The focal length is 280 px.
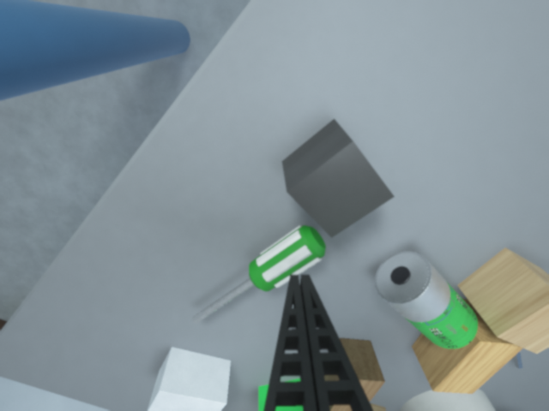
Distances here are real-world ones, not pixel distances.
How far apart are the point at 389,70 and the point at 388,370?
0.240 metres

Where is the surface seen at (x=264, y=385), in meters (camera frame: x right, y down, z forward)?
(-0.009, 0.159, 0.247)

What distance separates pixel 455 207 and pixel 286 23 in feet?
0.419

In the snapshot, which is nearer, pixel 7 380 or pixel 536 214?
pixel 536 214

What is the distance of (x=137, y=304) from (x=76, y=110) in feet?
3.499

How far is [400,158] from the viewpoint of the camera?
13.8 cm

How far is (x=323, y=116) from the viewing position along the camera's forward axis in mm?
126

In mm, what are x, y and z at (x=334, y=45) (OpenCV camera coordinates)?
(24, -63, 111)

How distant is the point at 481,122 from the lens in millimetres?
130

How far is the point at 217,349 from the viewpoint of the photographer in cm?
21.7

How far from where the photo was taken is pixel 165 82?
0.940 metres

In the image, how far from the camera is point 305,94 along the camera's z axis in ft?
0.395

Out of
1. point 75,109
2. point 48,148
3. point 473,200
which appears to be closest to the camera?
point 473,200

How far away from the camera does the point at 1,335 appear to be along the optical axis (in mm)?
197

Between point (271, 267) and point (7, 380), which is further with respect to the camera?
point (7, 380)

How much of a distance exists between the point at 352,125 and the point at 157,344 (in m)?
0.204

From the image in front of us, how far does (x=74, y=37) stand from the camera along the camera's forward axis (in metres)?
0.336

